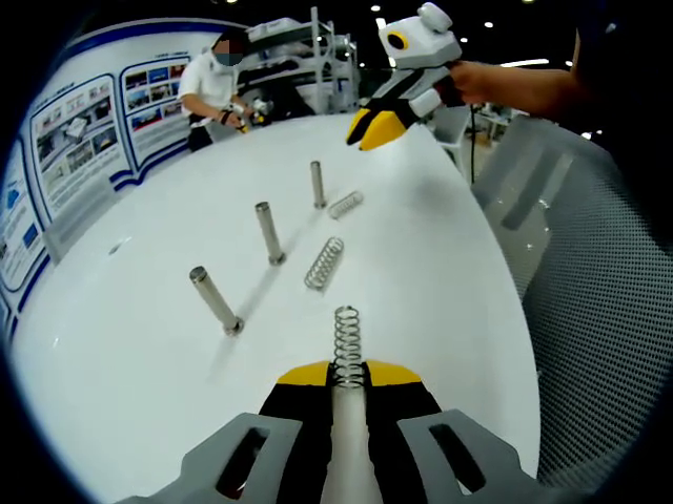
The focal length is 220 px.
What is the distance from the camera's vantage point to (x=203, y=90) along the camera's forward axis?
86.8 cm

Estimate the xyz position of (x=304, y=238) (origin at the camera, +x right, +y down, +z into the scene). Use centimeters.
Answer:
(-3.9, -2.0, 22.5)

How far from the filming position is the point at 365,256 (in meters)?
0.199

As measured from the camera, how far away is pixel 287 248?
0.706 feet

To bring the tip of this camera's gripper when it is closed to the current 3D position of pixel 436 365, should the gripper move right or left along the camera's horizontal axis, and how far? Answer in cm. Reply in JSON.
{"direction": "right", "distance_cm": 5.6}

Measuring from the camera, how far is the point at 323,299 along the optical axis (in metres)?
0.166

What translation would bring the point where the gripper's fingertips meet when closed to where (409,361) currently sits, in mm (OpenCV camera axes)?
(38, 6, 8)

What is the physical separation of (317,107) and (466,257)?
2.520 metres

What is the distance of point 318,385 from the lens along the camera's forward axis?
3.13 inches

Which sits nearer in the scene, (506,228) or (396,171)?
(506,228)

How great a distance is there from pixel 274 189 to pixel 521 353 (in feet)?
1.210

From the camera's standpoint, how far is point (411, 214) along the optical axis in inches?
9.82

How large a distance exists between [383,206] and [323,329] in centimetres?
17.7

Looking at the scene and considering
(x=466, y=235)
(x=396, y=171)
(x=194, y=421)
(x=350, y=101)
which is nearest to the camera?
(x=194, y=421)

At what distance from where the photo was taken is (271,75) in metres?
1.619

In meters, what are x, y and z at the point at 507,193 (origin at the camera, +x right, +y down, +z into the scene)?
(0.222, -0.087, 0.231)

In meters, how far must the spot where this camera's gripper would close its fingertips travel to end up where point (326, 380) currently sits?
0.031

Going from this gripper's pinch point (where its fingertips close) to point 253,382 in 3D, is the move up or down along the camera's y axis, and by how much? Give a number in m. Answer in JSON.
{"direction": "down", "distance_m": 0.020}

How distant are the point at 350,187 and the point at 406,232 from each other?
13.2 centimetres

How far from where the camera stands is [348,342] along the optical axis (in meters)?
0.135

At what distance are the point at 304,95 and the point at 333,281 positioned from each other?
2.654m

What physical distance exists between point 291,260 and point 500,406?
0.666 feet

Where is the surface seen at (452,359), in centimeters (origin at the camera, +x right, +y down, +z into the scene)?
(7.1, 6.6, 12.1)

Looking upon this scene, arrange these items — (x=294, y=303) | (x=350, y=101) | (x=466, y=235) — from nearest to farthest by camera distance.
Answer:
(x=294, y=303)
(x=466, y=235)
(x=350, y=101)

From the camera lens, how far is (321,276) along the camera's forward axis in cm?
17.6

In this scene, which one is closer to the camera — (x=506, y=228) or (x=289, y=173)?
(x=506, y=228)

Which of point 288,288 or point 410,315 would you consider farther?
point 288,288
